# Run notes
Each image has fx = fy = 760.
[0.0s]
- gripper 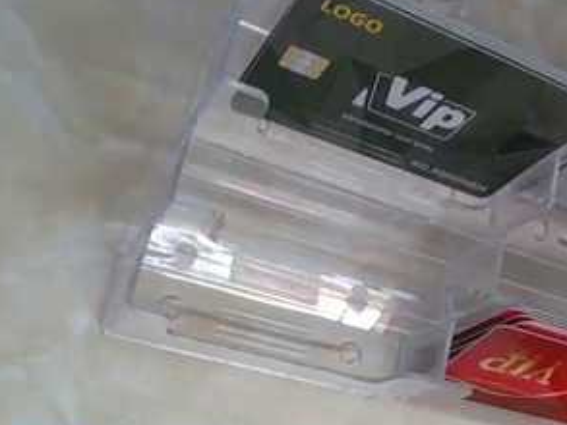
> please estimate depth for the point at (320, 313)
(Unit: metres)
It's roughly 0.255 m from the lens.
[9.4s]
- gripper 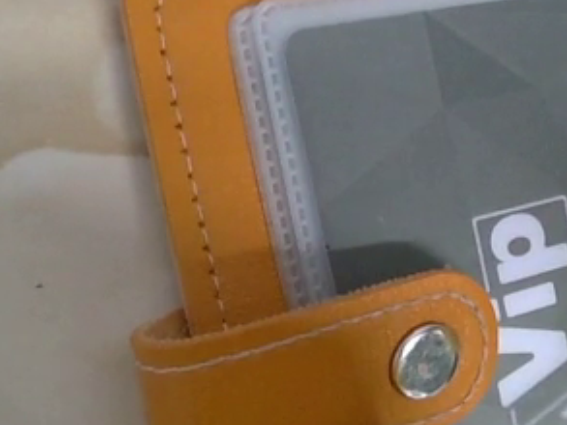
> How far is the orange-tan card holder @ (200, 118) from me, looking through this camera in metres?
The orange-tan card holder @ (200, 118) sits about 0.092 m away.
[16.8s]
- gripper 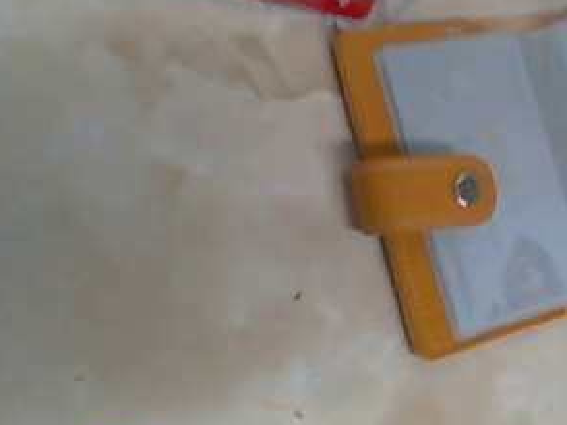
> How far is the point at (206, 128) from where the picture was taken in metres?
About 0.216 m.
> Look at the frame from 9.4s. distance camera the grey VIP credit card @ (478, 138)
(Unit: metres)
About 0.099 m from the camera.
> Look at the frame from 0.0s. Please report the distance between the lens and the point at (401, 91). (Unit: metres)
Roughly 0.192 m.
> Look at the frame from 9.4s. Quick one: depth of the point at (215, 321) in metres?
I'd say 0.091 m.
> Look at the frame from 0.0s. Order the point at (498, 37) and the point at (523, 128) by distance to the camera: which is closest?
Looks like the point at (523, 128).
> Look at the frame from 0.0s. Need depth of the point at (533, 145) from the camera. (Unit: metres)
Approximately 0.206 m.
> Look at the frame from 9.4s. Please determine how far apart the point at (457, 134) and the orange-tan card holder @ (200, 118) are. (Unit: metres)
Estimated: 0.033 m.
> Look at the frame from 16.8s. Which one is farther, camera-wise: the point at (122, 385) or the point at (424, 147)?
My answer is the point at (424, 147).
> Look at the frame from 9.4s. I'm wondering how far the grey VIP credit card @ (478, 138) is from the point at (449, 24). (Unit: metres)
I get 0.016 m.
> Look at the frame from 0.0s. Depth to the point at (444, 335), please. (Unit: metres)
0.245 m from the camera.
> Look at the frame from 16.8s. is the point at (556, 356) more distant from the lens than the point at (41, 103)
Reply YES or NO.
YES.
